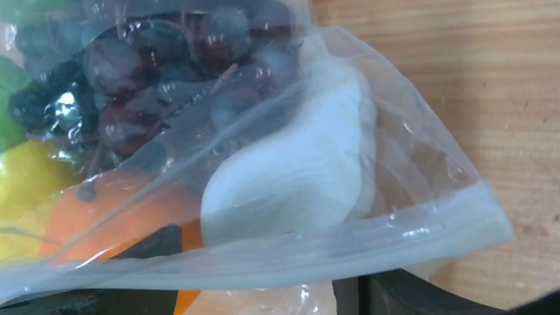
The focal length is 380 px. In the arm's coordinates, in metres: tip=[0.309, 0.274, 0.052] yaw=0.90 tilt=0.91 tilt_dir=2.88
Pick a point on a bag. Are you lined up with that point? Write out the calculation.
Bag: pixel (151, 110)
Where the gripper would land if it went straight down: (254, 233)
Offset right in the picture ≈ -0.037 m
Offset up in the picture ≈ 0.048 m
Picture right, in the arm's axes = (cos(yaw), sin(yaw)) = (cos(0.90), sin(0.90)) = (0.622, 0.783)
Picture up, in the arm's axes = (-sin(yaw), cos(yaw)) = (-0.783, 0.622)
Move = offset right * picture right + offset up * picture up = -0.037 * (0.622, 0.783) + 0.048 * (-0.783, 0.622) = (-0.061, 0.001) m
New position = tip + move = (0.309, 0.274) + (-0.061, 0.001) = (0.248, 0.275) m
Length of the move = sqrt((-0.061)^2 + 0.001^2) = 0.061 m
Lined up (within 0.02 m)? 0.061 >= 0.02, so no
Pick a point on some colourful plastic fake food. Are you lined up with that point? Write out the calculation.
Colourful plastic fake food: pixel (5, 203)
Where the gripper would land if it went straight down: (254, 233)
Offset right in the picture ≈ -0.112 m
Offset up in the picture ≈ 0.009 m
Picture right, in the arm's axes = (cos(yaw), sin(yaw)) = (cos(0.90), sin(0.90)) = (0.622, 0.783)
Picture up, in the arm's axes = (-sin(yaw), cos(yaw)) = (-0.783, 0.622)
Move = offset right * picture right + offset up * picture up = -0.112 * (0.622, 0.783) + 0.009 * (-0.783, 0.622) = (-0.077, -0.082) m
New position = tip + move = (0.309, 0.274) + (-0.077, -0.082) = (0.232, 0.192) m
Length of the move = sqrt((-0.077)^2 + (-0.082)^2) = 0.112 m
Lined up (within 0.02 m)? 0.112 >= 0.02, so no
